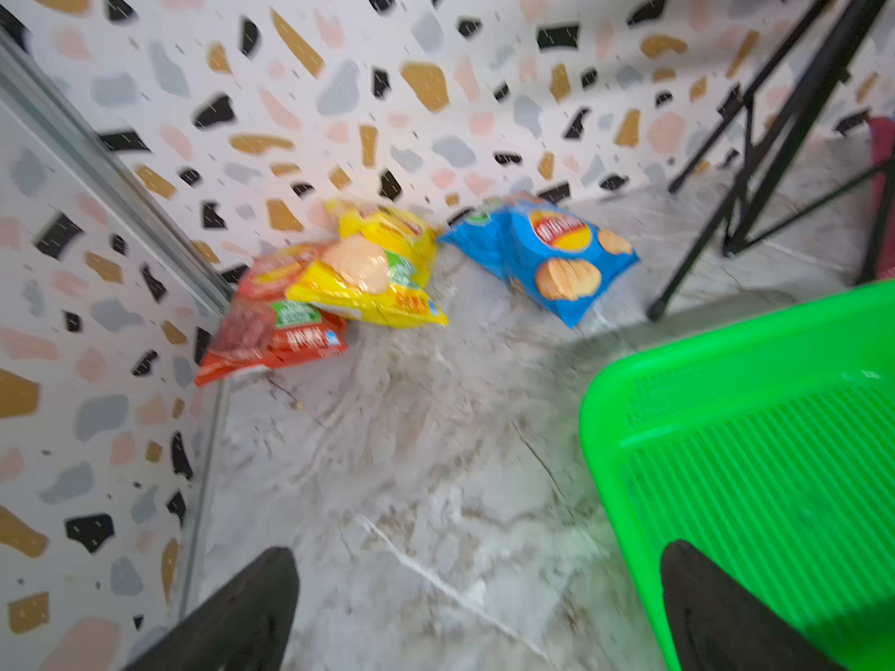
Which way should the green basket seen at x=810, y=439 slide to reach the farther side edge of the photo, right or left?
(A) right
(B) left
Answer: B
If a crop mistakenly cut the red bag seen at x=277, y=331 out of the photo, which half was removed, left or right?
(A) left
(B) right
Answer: A
